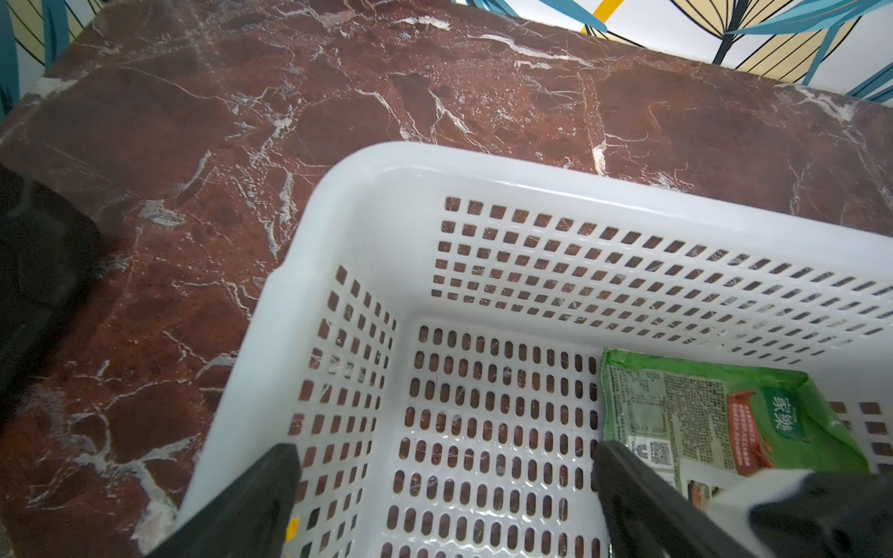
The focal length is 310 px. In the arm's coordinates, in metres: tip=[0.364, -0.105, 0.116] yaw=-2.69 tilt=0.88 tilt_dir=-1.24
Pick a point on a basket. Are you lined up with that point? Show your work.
Basket: at (457, 285)
Going straight down, the gripper lands at: (421, 437)
Gap right in the image: about 0.015 m
Gap up in the image: about 0.075 m
Image right, in the arm's axes = (cos(yaw), sin(yaw)) = (cos(-2.69), sin(-2.69)) = (-0.900, -0.436)
Image up, in the arm's axes = (-sin(yaw), cos(yaw)) = (0.436, -0.900)
Move = gap right * image right + gap up * image up = 0.015 * (-0.900, -0.436) + 0.075 * (0.436, -0.900) = (0.019, -0.074) m
New position = tip + move = (0.364, -0.105) + (0.019, -0.074) = (0.383, -0.179) m
Distance to move = sqrt(0.019^2 + (-0.074)^2) = 0.076 m
Lined up (within 0.02 m)? 0.076 >= 0.02, so no
